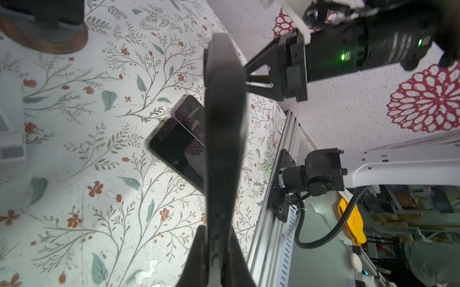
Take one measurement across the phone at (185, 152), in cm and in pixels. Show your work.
Real size ≈ 7.0 cm
Opposite edges: (173, 169), (197, 139)
Apparent size = √((197 - 173)² + (169 - 139)²) = 38 px
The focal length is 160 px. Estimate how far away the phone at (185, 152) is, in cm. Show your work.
Depth = focal length × real size / apparent size = 160 × 7.0 / 38 = 29.5 cm
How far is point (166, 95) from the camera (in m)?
0.31
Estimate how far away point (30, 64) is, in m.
0.20
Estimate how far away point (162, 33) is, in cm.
34.8
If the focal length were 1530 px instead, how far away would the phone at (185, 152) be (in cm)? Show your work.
Depth = focal length × real size / apparent size = 1530 × 7.0 / 38 = 281.8 cm
